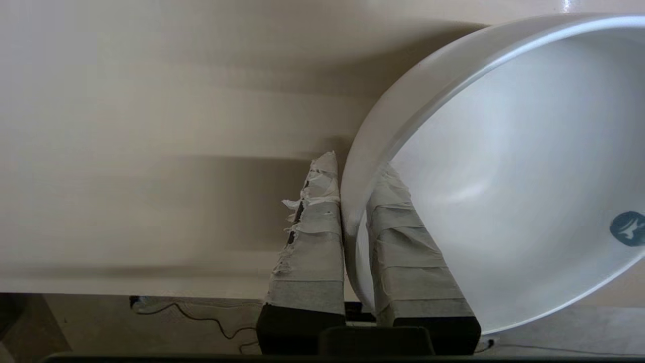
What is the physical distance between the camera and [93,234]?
191mm

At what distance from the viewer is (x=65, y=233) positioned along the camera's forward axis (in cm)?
19.0
